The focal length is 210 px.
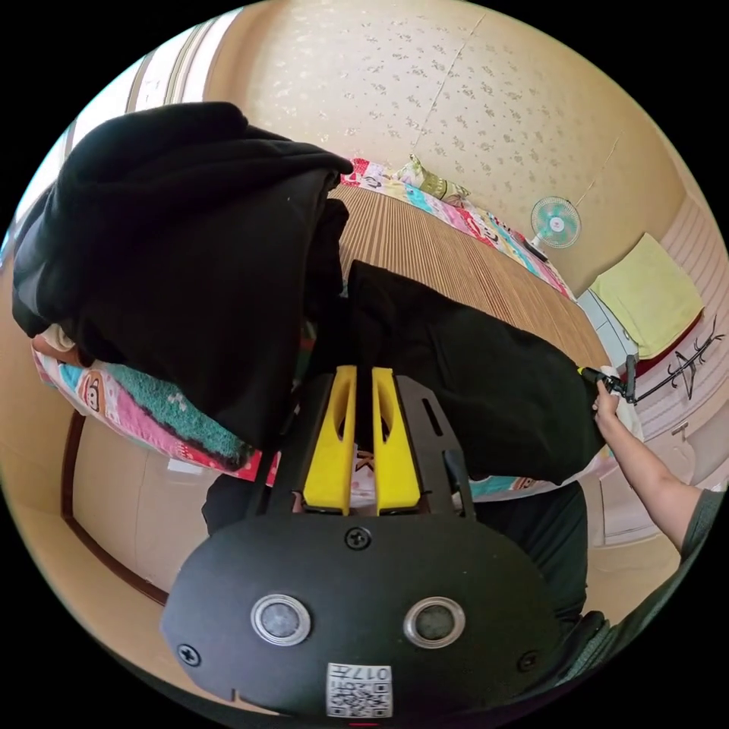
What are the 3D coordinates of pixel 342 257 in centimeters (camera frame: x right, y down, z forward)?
(-5.0, -22.8, 39.5)

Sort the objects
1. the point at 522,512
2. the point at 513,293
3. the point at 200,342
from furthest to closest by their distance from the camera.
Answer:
1. the point at 513,293
2. the point at 522,512
3. the point at 200,342

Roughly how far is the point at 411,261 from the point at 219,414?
505 mm

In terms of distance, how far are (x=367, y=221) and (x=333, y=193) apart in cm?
23.0

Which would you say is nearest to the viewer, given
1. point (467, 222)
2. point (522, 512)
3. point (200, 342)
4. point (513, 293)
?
point (200, 342)

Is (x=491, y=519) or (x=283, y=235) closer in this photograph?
(x=283, y=235)

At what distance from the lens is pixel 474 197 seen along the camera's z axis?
1156mm

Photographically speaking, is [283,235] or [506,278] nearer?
[283,235]

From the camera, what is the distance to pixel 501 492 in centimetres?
28.8

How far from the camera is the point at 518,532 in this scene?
14.89 inches

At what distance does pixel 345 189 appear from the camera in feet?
2.076

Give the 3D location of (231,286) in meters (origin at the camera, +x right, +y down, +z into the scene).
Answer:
(-0.053, -0.033, 0.070)

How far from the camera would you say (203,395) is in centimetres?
7.9

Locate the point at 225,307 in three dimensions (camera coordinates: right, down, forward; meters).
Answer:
(-0.055, -0.025, 0.071)

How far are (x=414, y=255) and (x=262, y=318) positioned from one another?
1.712 ft

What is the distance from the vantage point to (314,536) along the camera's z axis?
0.046 metres

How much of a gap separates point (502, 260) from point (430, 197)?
0.618m

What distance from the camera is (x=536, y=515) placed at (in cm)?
37.8

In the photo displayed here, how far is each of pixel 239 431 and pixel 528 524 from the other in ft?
2.197

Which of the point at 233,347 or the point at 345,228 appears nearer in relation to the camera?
the point at 233,347

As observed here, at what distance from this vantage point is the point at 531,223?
1.061 m

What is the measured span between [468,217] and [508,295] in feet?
2.570

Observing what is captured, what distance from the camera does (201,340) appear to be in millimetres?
70
